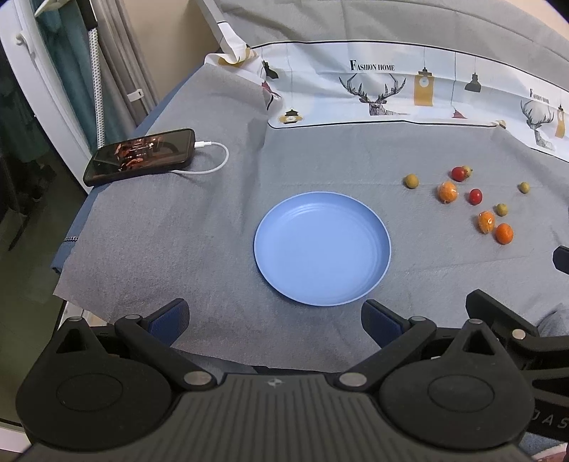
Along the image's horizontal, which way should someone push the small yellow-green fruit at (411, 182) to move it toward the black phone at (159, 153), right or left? left
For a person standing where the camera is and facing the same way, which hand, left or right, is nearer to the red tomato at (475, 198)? right
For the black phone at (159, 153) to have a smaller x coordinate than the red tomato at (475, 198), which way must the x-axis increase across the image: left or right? right
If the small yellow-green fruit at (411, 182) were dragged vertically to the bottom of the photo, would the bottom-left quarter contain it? no
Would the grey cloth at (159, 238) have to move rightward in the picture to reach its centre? yes
